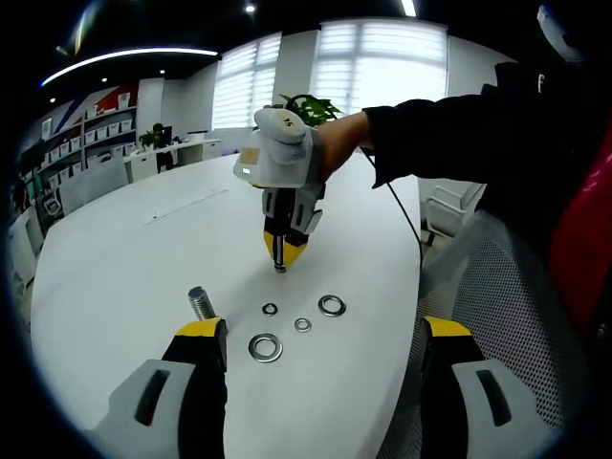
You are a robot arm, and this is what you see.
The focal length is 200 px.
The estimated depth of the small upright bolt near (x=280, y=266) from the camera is 291 mm.
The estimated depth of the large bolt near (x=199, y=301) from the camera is 153 mm.
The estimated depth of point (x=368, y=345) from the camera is 198 mm.
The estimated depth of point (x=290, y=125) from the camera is 145 mm.
